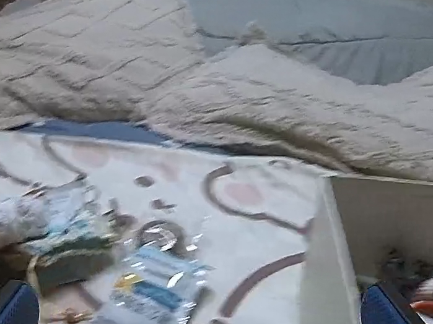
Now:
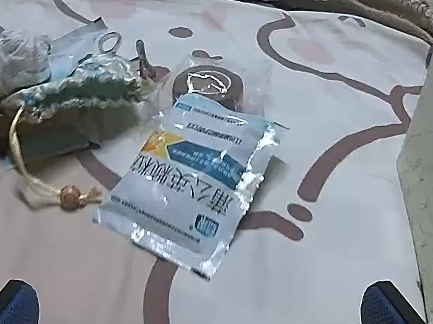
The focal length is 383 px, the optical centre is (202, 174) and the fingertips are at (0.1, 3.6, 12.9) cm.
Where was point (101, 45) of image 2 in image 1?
[84, 202]
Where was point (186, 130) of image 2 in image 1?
[144, 273]
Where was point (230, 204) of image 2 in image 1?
[171, 322]
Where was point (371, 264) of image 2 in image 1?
out of view
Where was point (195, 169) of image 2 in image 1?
[149, 299]
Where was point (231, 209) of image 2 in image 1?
out of view
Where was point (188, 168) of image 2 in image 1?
[145, 299]
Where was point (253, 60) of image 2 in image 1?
[196, 208]
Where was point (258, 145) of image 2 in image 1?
[190, 282]
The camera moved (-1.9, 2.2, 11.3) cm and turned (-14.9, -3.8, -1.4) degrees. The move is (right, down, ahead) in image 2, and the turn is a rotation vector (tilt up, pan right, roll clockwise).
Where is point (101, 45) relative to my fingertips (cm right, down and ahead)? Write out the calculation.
Same point in image 1: (84, 202)
Lens distortion: too large to triangulate
Depth by eye ≈ 26.7 cm
Right of the camera ≈ -7.5 cm
Down from the camera ≈ -9.7 cm
Offset = (right, down, depth) - fingertips = (-7.5, -9.7, 26.7) - (0.1, 3.6, 12.9) = (-7.6, -13.3, 13.8) cm
Between the fingers? no
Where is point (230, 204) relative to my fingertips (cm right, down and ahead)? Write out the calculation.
Same point in image 1: (171, 322)
Lens distortion: small
With the camera's turn undone = (171, 322) rotated by (14.9, 3.8, 1.4) degrees = (196, 215)
Disparity in x = 196 - 230 = -34 px
Pixels from centre = 196 - 202 = -6 px
Depth = (focal length × move right - pixels from centre × move ahead) / disparity = (383 × (-1.9) - (-6) × 11.3) / (-34) = (-727.7 - (-67.8)) / (-34) = -659.9 / (-34) = 19.4 cm
Right of the camera = (x - centre x) × depth / focal length = (230 - 202) × 19.4 / 383 = 1.4 cm
Down from the camera = (y - centre y) × depth / focal length = (204 - 174) × 19.4 / 383 = 1.5 cm
Offset = (right, down, depth) - fingertips = (1.4, 1.5, 19.4) - (0.1, 3.6, 12.9) = (1.3, -2.1, 6.5) cm
Between the fingers? no
